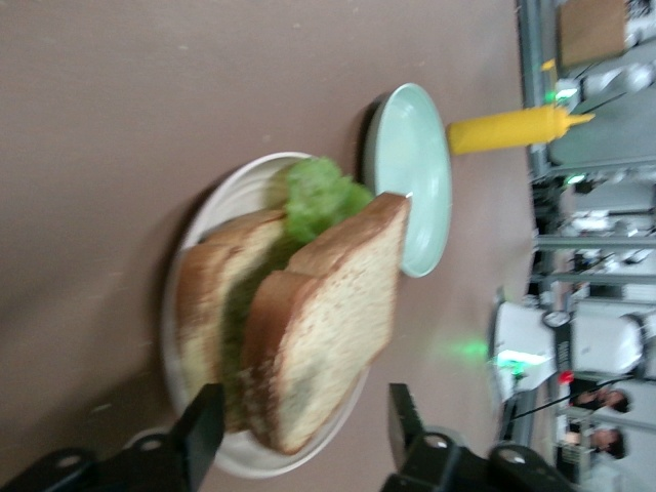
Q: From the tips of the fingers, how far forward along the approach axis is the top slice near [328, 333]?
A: about 29 millimetres
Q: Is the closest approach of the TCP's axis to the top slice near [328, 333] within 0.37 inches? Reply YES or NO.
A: NO
